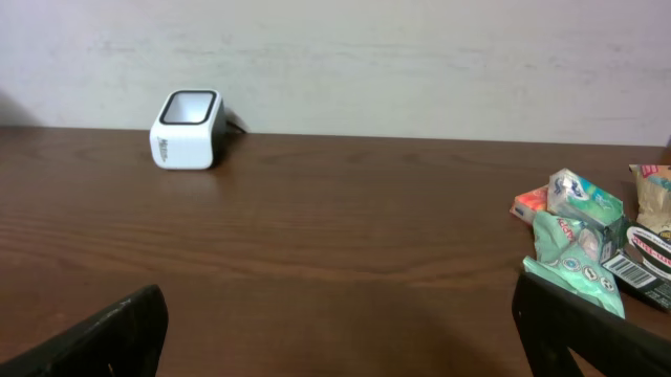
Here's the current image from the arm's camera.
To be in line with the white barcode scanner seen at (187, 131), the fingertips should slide 20 cm to the left.
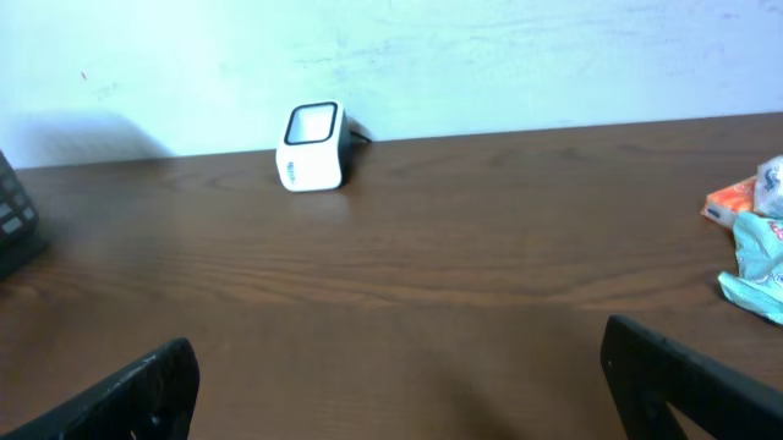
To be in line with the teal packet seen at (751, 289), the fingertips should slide 25 cm to the right.
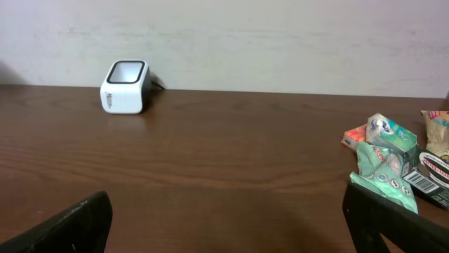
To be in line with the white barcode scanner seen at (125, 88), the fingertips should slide 20 cm to the left.
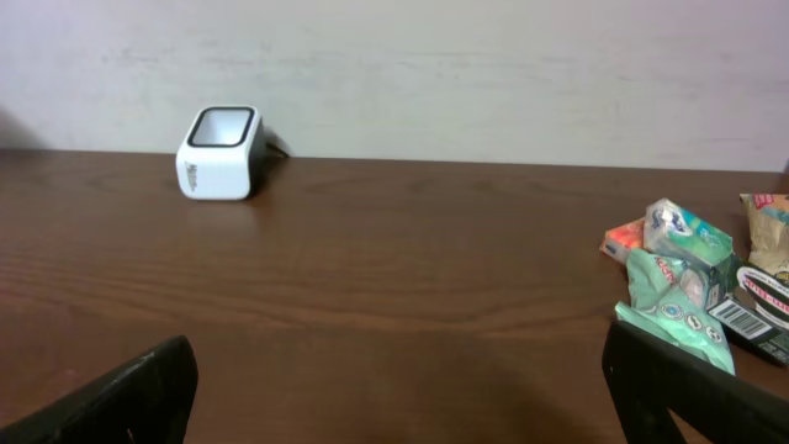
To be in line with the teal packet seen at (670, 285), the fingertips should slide 22 cm to the right.
